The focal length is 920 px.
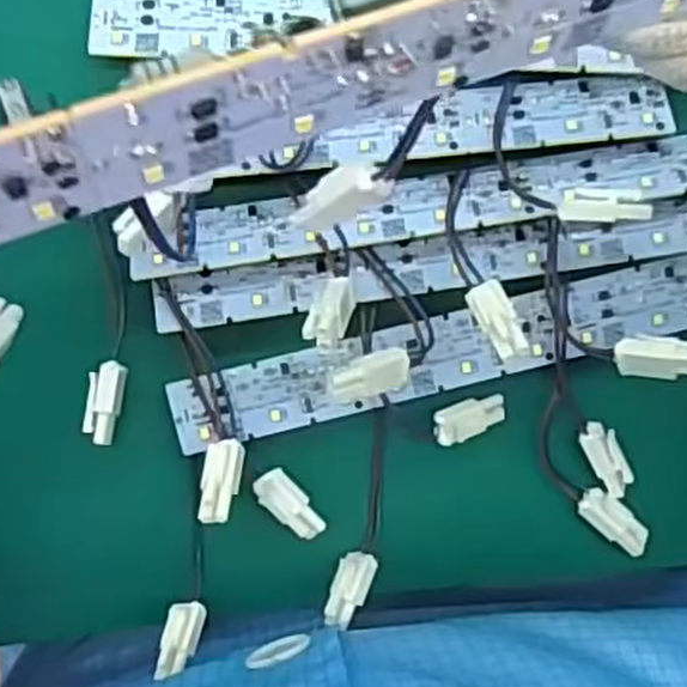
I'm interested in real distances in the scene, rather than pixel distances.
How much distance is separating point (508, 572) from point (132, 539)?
0.479ft

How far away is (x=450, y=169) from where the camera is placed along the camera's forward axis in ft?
0.972

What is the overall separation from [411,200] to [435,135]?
0.069 ft

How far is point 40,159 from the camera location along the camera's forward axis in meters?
0.120

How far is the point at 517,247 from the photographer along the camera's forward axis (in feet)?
0.971

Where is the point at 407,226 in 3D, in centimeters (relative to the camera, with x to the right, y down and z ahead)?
(1.9, -3.6, 28.6)

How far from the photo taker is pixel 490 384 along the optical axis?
0.306 m

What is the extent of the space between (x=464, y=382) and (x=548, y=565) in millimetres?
103

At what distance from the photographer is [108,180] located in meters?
0.131

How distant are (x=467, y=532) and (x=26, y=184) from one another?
270 millimetres

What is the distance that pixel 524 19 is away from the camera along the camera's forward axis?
0.140 m

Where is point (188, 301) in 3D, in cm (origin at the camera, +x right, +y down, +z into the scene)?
(-5.0, -1.3, 29.2)

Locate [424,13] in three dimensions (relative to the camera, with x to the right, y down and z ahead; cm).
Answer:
(1.1, -4.6, 12.9)

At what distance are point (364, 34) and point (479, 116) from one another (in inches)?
6.80

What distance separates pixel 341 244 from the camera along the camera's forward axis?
0.931 ft

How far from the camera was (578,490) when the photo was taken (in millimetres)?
315

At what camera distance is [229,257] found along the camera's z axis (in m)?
0.284

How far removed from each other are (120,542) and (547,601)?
0.544 feet
